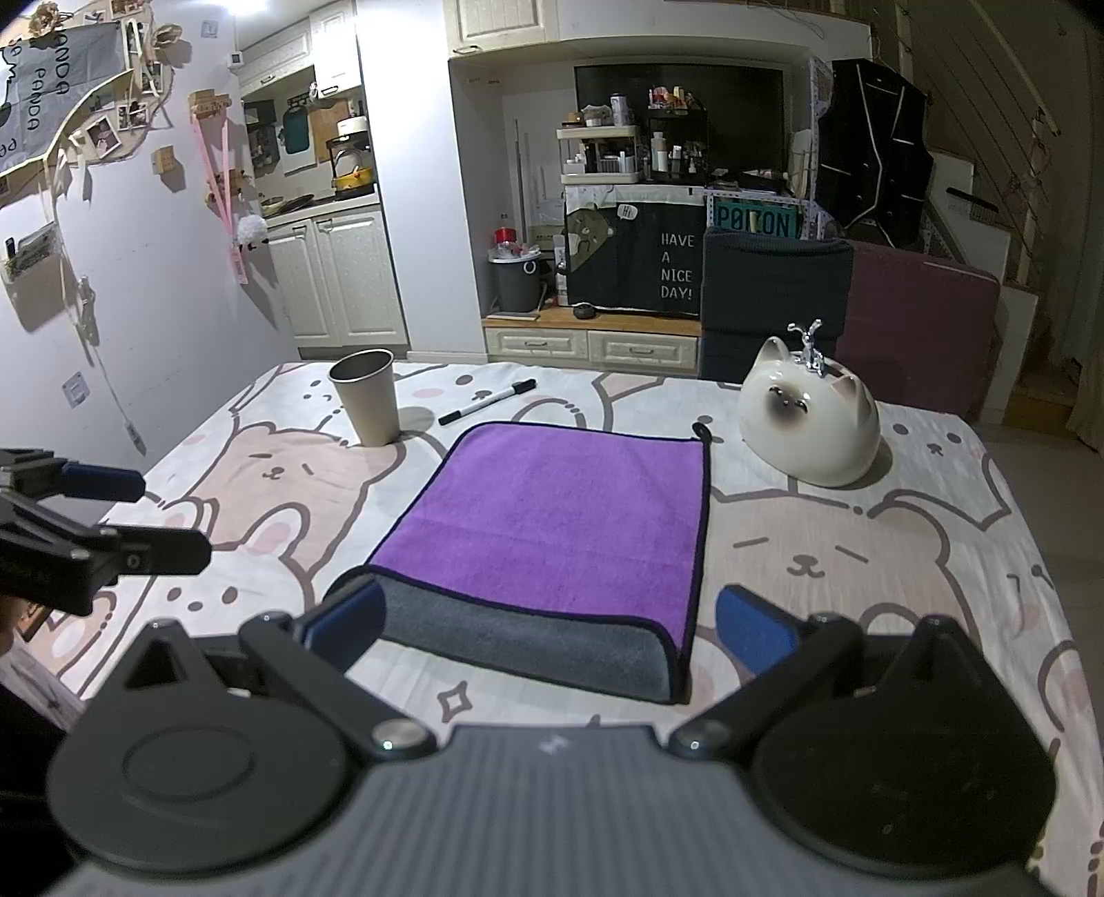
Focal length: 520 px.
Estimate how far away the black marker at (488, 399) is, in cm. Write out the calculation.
Real size ≈ 14.7 cm
Opposite edges: (438, 421), (535, 381)
Size in the image = √((535 - 438)² + (421 - 381)²) = 105 px
Distance = focal length · real size / size in the image = 520 · 14.7 / 105 = 72.8 cm
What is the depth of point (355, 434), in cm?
64.9
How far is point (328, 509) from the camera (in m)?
0.531
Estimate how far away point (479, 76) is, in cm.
182.5
